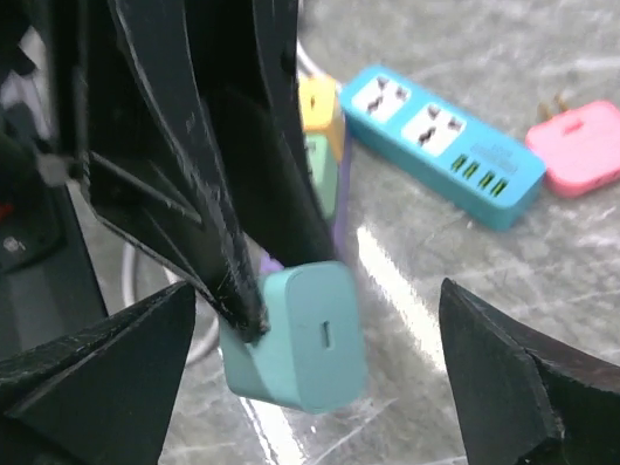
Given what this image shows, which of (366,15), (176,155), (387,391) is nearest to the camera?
(176,155)

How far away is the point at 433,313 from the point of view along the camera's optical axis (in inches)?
11.44

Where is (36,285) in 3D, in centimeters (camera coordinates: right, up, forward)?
(-21.5, -4.2, 37.0)

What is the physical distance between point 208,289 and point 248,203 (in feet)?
0.104

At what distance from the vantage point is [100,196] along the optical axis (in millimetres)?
159

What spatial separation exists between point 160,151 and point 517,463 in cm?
12.8

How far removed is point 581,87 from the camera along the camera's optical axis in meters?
0.343

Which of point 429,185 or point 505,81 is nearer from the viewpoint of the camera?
point 429,185

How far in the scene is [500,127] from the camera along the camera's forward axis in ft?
1.127

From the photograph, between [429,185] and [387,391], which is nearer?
[387,391]

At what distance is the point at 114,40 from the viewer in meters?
0.134

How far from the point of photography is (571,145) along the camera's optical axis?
0.304 metres

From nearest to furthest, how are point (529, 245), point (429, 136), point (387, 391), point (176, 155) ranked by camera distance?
point (176, 155)
point (387, 391)
point (529, 245)
point (429, 136)

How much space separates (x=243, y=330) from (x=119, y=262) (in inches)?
10.23

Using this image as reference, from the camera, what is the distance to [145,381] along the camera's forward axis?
113 millimetres

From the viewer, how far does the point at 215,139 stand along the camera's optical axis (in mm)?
138

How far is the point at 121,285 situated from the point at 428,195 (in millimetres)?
241

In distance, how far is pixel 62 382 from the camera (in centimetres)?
8.0

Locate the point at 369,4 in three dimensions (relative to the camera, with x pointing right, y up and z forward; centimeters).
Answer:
(5.7, 22.0, 44.1)

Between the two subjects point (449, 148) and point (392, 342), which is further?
point (449, 148)

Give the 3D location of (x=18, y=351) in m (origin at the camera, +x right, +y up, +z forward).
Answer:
(-0.214, -0.088, 0.344)

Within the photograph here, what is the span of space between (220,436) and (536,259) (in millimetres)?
230

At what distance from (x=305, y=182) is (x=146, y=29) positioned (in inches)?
2.53
